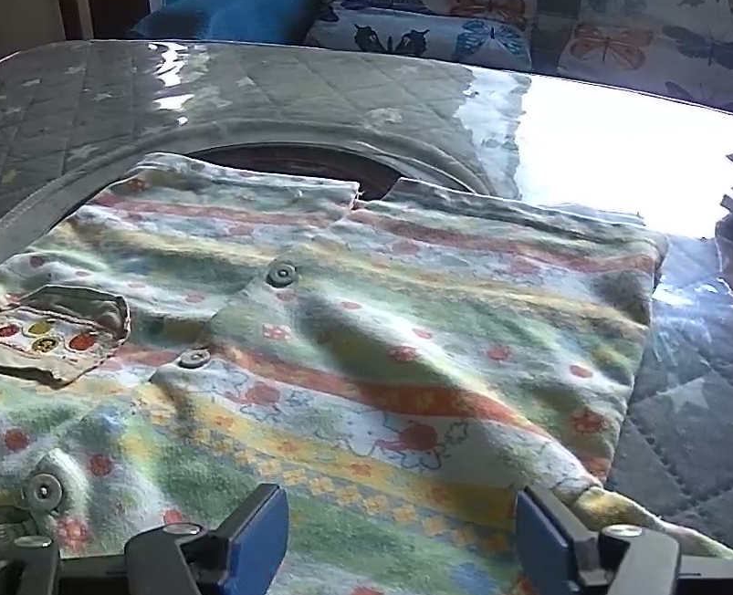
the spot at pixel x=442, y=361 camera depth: 266 mm
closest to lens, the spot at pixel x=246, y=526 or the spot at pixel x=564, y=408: The spot at pixel x=246, y=526
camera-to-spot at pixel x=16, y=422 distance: 227 mm
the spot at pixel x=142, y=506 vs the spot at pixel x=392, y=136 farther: The spot at pixel x=392, y=136
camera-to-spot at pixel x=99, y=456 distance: 223 mm
